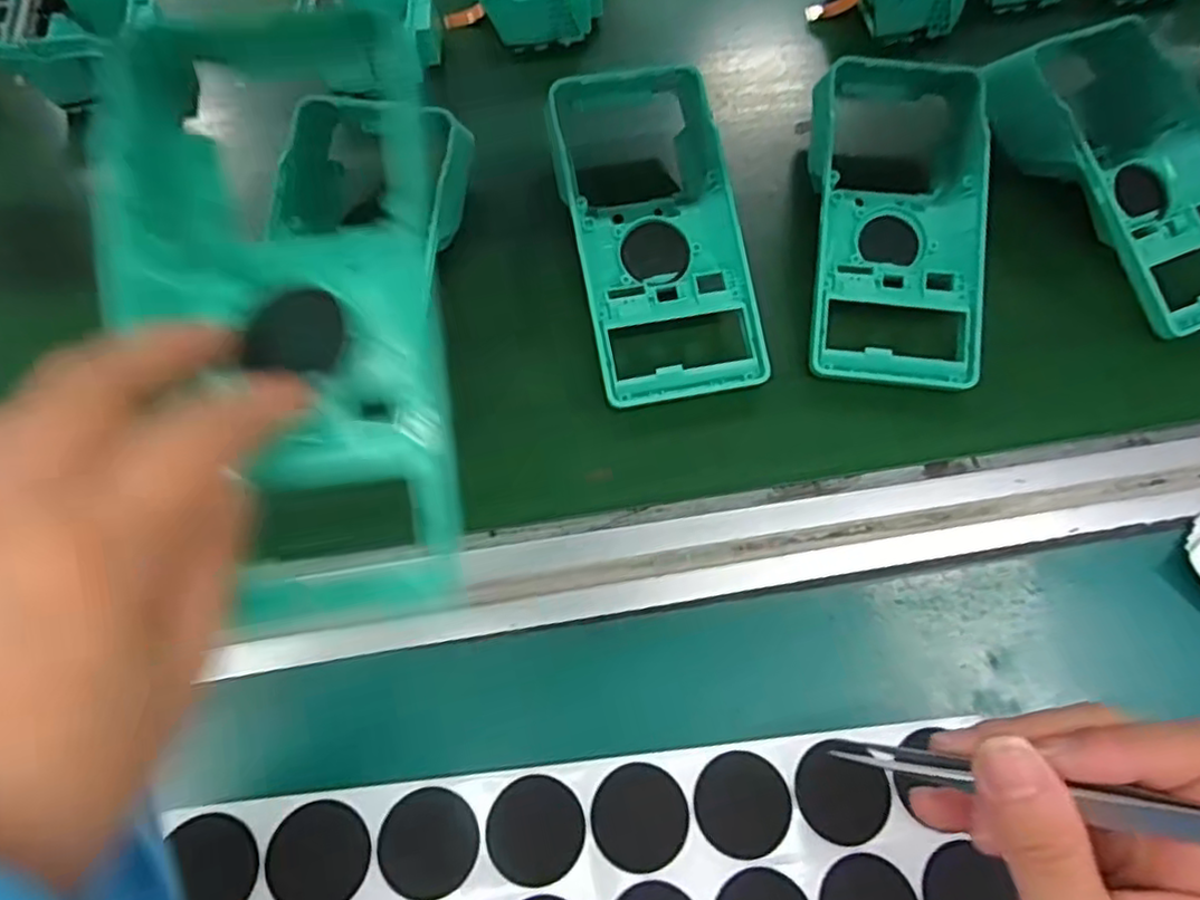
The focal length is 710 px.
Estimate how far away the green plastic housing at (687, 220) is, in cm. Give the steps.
Edges: (618, 71), (692, 397)
True size ~ 16.7 cm
Size in pixels = sqrt((692 - 618)**2 + (397 - 71)**2) = 334 px
Distance from the camera = focal length * true size / size in pixels = 710 * 16.7 / 334 = 35.5 cm
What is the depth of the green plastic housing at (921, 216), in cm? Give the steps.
Edges: (899, 59), (885, 384)
True size ~ 16.3 cm
Size in pixels = sqrt((899 - 885)**2 + (384 - 59)**2) = 325 px
Distance from the camera = focal length * true size / size in pixels = 710 * 16.3 / 325 = 35.6 cm
